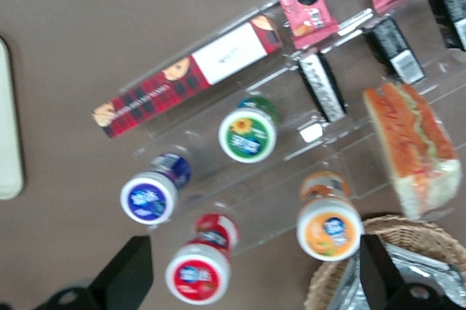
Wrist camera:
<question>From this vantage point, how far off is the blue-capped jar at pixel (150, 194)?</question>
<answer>0.374 m</answer>
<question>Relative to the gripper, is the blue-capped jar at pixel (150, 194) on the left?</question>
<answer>yes</answer>
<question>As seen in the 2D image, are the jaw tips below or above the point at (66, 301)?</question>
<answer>above</answer>
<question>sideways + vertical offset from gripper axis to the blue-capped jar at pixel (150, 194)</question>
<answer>left 0.129 m, then down 0.057 m</answer>
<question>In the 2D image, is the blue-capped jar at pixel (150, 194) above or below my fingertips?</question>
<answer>above</answer>
